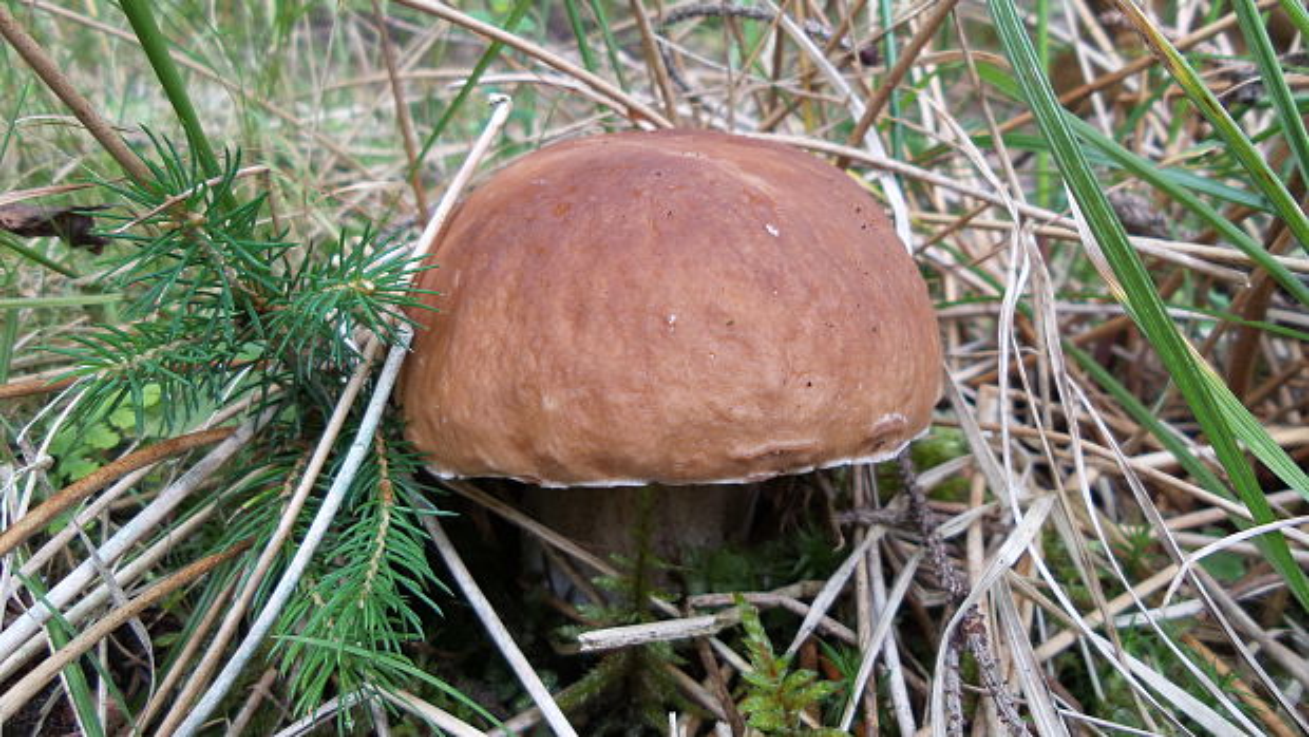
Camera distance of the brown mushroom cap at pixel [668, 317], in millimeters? about 194mm
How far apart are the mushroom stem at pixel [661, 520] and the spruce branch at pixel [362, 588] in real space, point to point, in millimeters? about 90mm
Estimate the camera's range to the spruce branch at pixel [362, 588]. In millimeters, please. about 181mm
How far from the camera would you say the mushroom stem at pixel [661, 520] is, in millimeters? about 254mm
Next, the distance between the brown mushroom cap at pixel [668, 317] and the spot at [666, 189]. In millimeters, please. about 32mm
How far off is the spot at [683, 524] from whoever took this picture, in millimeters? about 256mm
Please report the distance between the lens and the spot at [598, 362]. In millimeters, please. about 192mm
